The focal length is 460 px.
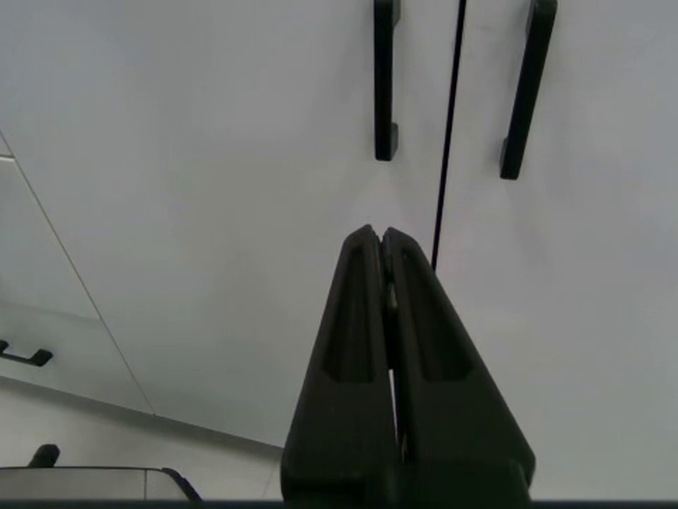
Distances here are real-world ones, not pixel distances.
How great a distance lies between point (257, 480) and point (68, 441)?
13.58 inches

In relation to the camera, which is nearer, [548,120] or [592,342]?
[548,120]

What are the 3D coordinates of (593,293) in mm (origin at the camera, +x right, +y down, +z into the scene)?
(178, 28, 313)

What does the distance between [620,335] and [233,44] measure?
33.7cm

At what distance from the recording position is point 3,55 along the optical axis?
1.128 feet

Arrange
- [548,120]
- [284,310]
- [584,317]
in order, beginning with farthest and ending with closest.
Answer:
[284,310], [584,317], [548,120]

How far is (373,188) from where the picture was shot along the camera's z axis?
0.32 meters

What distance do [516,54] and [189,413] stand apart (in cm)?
61.4

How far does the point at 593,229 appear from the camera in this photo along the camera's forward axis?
0.934 feet

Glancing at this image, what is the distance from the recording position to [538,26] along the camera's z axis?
202 mm

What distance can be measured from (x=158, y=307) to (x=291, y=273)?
191mm

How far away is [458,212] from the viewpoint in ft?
1.01

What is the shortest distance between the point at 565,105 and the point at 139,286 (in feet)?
1.42

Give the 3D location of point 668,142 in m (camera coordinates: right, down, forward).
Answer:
(0.178, -0.060, 0.239)

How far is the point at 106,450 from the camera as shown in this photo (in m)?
0.76

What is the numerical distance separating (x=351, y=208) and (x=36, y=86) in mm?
263

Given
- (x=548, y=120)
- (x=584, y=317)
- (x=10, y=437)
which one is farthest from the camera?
(x=10, y=437)

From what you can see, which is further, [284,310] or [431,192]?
[284,310]

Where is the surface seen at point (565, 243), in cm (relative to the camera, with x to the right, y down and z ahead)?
(14.9, -0.7, 29.6)

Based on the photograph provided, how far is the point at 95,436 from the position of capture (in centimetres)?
77.8

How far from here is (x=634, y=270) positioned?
0.29 meters

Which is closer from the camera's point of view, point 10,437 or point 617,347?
point 617,347

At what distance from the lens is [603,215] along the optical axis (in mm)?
276
